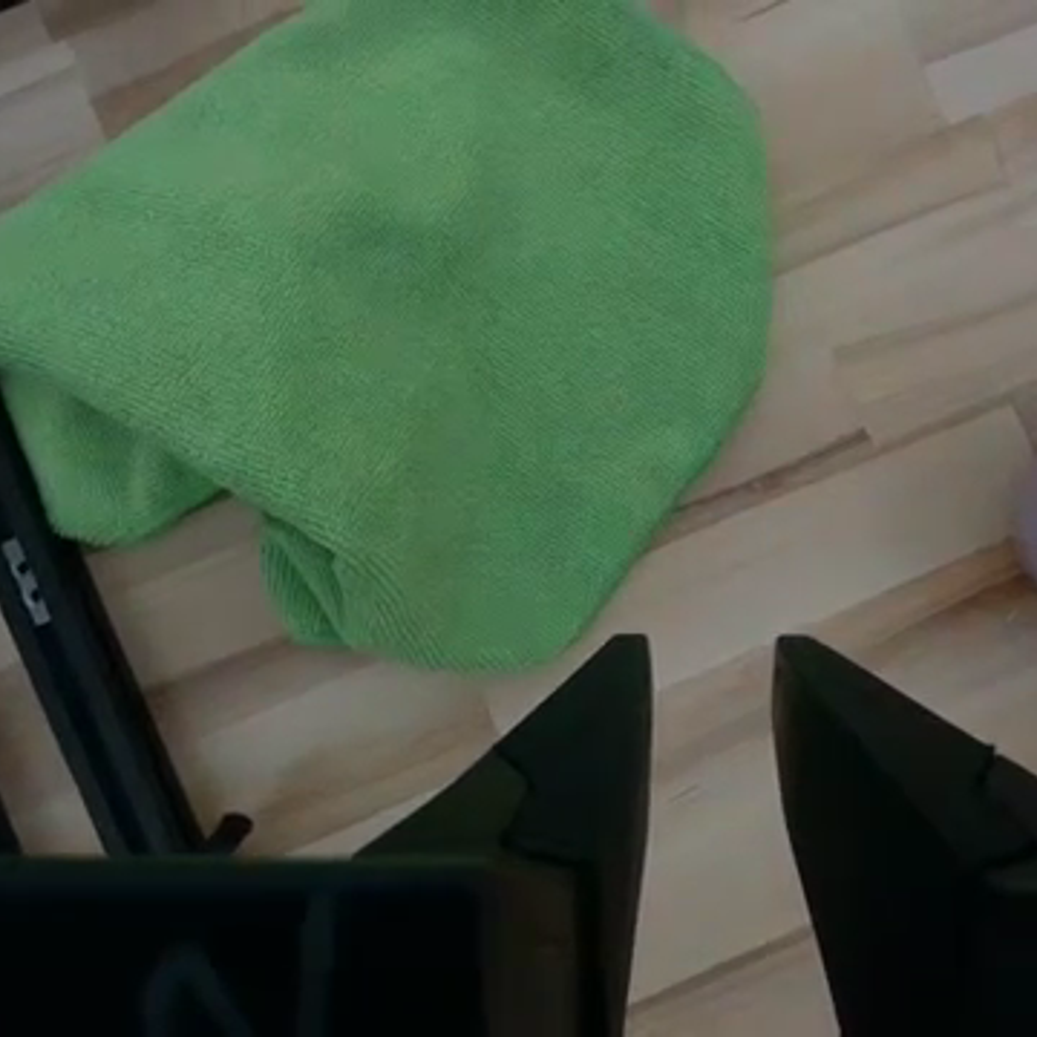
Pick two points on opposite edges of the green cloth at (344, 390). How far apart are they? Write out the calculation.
Actual size ≈ 24.1 cm
Endpoints: (124, 543), (749, 110)
Size in the image = √((749 - 124)² + (543 - 110)²) = 760 px
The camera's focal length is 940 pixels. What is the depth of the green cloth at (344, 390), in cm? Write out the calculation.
Depth = focal length · actual size / size in the image = 940 · 24.1 / 760 = 29.8 cm
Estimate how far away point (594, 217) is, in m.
0.31
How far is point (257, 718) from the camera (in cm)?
30.7
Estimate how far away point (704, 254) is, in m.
0.31
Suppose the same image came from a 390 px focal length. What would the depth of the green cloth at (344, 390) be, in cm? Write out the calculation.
Depth = focal length · actual size / size in the image = 390 · 24.1 / 760 = 12.4 cm
